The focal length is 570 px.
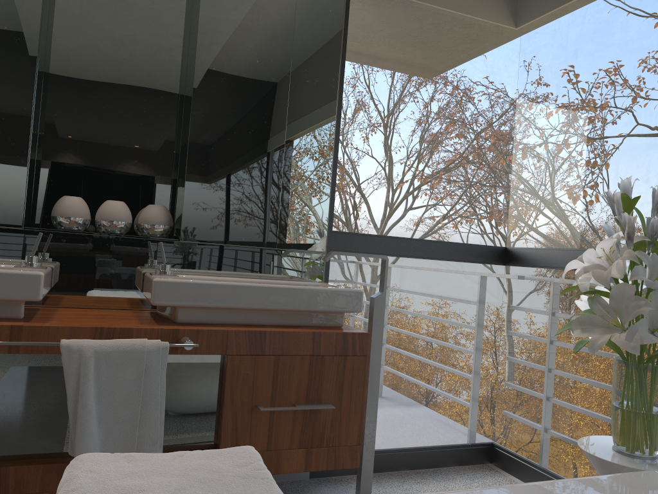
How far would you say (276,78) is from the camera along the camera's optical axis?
93.2 inches

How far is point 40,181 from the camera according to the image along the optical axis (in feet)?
7.37

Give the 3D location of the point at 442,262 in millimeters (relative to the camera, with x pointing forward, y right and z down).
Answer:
(5276, 1050, 199)

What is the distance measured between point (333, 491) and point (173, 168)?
1513 millimetres

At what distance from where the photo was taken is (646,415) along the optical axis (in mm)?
1555

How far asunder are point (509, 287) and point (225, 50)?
106 feet

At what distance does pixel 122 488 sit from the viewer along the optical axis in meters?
0.78

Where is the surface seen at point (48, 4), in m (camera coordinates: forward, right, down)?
(2.21, -1.09, -0.92)

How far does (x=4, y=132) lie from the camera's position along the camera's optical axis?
78.5 inches

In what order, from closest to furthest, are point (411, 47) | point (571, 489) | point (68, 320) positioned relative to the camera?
point (571, 489), point (68, 320), point (411, 47)

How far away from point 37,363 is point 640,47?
15.2 ft

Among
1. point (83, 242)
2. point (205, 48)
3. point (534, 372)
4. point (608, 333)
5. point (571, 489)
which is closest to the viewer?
point (571, 489)

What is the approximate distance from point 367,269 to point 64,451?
3.52m

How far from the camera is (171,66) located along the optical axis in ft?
7.99

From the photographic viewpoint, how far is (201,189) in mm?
2251

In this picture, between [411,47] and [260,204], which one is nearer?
[260,204]

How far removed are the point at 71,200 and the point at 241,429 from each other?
41.7 inches

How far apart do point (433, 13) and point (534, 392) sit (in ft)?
17.7

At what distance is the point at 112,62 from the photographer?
7.70 ft

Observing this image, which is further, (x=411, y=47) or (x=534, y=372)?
(x=534, y=372)

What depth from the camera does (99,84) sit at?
91.7 inches

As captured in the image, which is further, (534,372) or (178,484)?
(534,372)

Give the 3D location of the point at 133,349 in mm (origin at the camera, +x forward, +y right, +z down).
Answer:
(1651, -565, 313)
